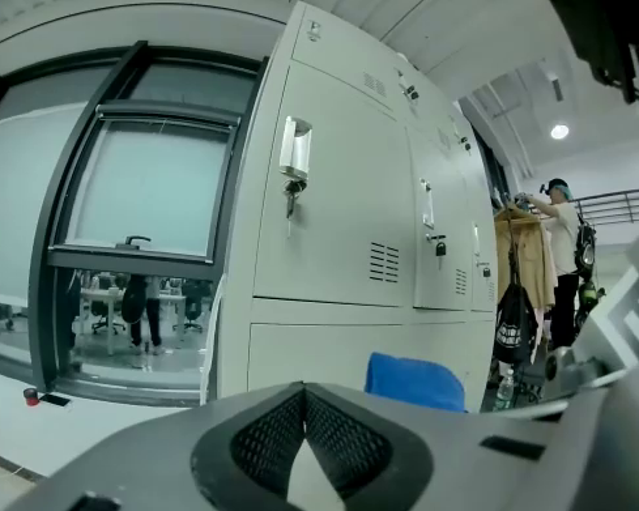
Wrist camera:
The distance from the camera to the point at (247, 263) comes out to 22 cm.
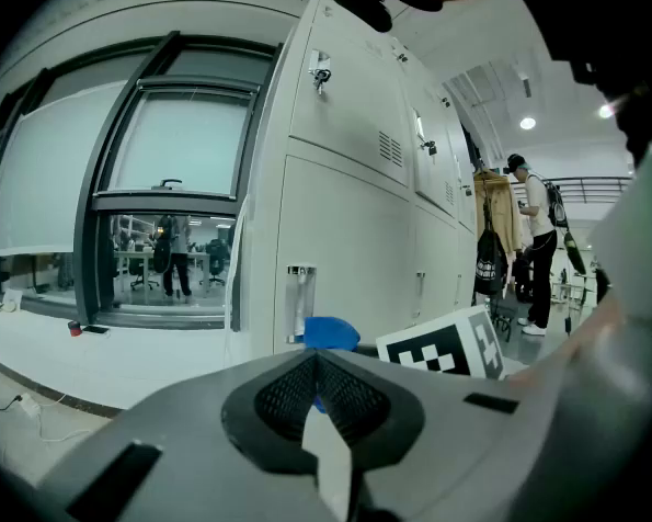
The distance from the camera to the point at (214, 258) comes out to 83 cm.
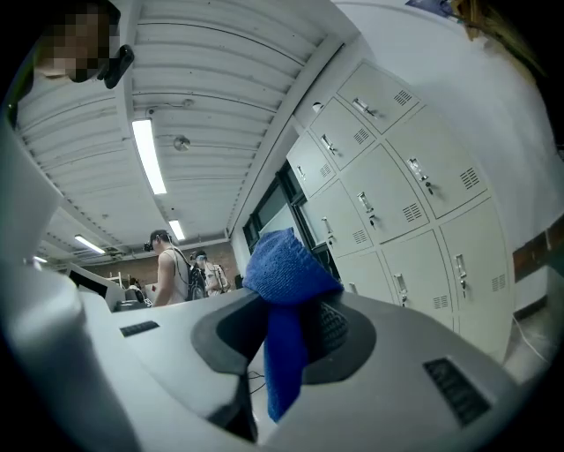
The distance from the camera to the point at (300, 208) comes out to 222 cm.
